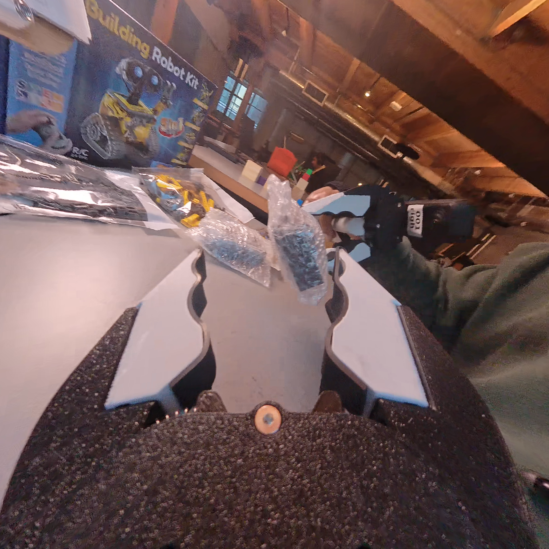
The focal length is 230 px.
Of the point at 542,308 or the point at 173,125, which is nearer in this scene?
the point at 542,308

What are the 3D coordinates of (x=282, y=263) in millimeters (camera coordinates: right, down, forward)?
(7, -10, 212)

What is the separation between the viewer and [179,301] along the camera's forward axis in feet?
0.302

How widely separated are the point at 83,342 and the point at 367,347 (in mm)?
196

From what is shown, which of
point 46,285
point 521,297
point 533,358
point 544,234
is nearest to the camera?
point 46,285

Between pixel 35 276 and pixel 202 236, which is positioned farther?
pixel 202 236

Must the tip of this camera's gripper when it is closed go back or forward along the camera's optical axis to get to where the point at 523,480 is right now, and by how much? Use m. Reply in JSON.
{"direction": "forward", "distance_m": 0.037}

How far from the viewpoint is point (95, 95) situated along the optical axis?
35.0 cm

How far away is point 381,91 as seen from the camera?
471.7cm

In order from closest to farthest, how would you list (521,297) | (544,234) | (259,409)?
1. (259,409)
2. (521,297)
3. (544,234)

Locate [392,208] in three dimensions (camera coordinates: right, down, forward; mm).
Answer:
(152, -85, 298)

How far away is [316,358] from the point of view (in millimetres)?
297

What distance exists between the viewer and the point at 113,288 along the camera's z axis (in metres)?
0.220

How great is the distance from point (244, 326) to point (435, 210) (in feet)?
0.829

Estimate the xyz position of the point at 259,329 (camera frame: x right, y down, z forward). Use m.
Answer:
(-0.018, 0.068, 0.282)

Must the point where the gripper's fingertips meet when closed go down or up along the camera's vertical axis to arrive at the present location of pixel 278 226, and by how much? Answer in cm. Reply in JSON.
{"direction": "up", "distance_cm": 2.7}

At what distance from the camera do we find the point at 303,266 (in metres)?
0.207

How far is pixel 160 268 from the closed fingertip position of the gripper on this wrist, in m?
0.188

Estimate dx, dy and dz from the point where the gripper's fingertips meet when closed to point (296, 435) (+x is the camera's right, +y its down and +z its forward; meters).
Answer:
(0.005, 0.049, -0.103)

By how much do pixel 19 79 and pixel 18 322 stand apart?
0.334 metres

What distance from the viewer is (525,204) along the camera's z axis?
472.0 centimetres

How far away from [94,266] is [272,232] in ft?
0.596

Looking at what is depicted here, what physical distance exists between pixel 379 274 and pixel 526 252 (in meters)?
0.196

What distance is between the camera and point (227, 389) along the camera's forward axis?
198 mm

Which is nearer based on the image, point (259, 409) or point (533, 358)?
point (259, 409)

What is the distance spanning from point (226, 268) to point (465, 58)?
14.346 ft

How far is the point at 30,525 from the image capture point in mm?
41
